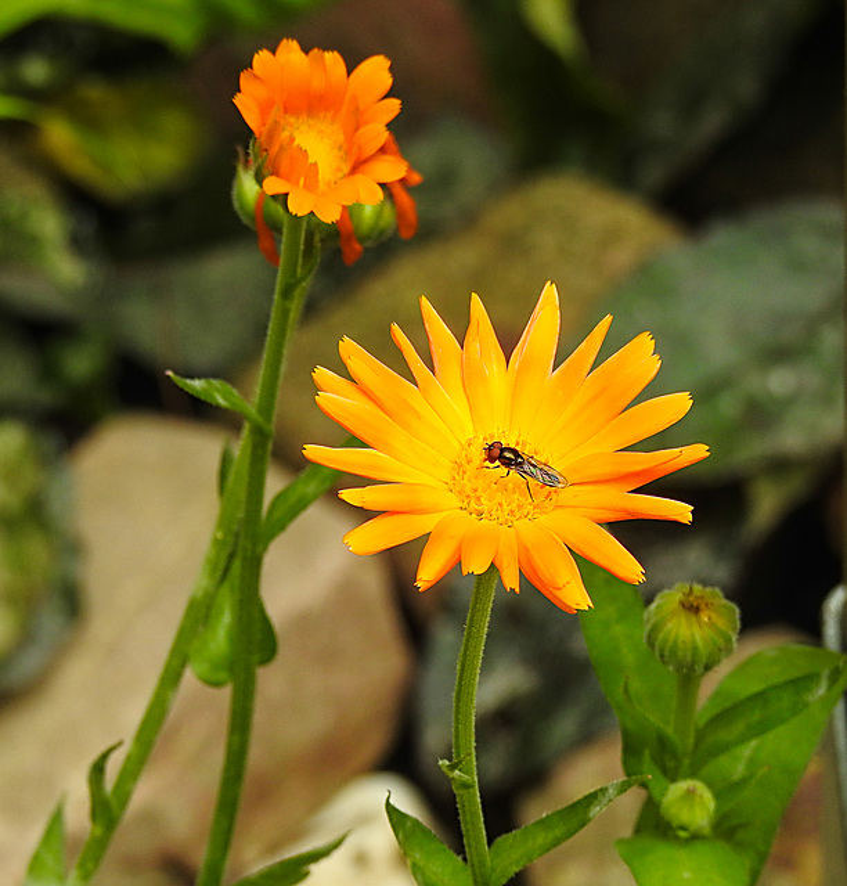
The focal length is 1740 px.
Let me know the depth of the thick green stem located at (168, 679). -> 0.220 m
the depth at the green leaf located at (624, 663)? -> 0.225 m
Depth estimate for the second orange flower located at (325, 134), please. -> 0.200 m
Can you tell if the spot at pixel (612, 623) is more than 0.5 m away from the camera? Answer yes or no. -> No
